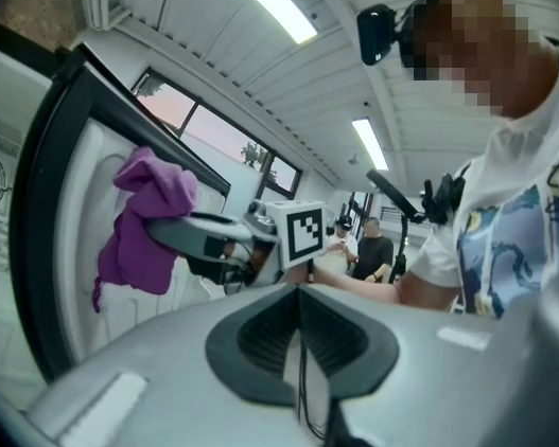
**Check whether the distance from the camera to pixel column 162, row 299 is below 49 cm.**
Yes

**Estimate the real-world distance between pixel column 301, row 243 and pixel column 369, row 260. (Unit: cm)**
Approximately 169.2 cm.

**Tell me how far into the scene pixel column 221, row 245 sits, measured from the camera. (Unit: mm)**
About 143 mm from the camera.

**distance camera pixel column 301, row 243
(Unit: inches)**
About 6.6 in.

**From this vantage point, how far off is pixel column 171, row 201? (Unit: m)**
Close to 0.109 m.

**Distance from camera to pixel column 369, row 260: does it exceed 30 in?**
Yes

